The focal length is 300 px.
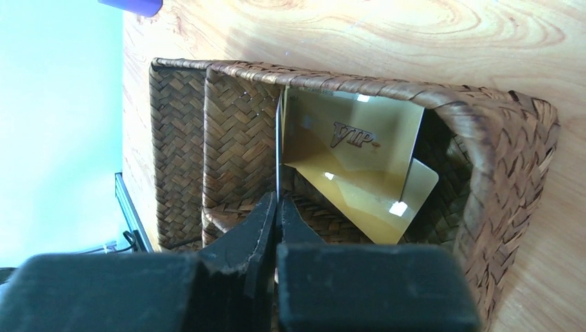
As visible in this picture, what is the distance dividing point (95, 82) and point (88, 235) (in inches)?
19.10

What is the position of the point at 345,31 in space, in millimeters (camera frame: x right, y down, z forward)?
(35, -85, 188)

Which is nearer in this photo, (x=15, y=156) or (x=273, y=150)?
(x=273, y=150)

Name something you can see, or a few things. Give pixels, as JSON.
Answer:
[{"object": "credit card", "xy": [278, 148]}]

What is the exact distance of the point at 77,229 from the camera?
85.2 cm

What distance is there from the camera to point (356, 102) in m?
0.160

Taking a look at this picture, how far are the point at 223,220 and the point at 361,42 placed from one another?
138 mm

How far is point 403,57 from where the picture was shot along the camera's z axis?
0.528 ft

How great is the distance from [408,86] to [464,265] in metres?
0.049

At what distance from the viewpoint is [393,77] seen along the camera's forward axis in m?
0.167

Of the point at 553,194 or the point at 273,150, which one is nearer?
the point at 553,194

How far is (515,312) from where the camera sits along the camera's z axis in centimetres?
13.6

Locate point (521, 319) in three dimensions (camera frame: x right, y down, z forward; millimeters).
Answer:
(106, 71, 135)

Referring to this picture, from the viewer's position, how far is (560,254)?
122mm

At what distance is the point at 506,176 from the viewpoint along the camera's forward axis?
84 mm

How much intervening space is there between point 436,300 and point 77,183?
0.939m

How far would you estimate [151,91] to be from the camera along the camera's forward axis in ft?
0.827

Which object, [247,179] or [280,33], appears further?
[280,33]
